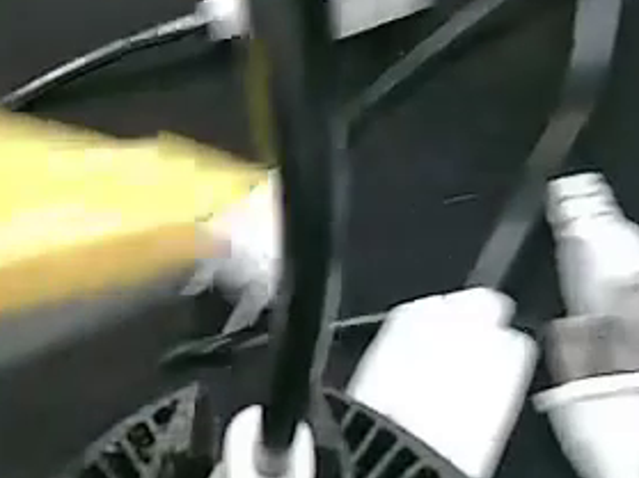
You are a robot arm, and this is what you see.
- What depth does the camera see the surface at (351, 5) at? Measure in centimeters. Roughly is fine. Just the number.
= 29
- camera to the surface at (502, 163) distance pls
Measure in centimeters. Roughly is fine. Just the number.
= 27
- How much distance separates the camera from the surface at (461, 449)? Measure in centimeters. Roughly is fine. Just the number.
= 21
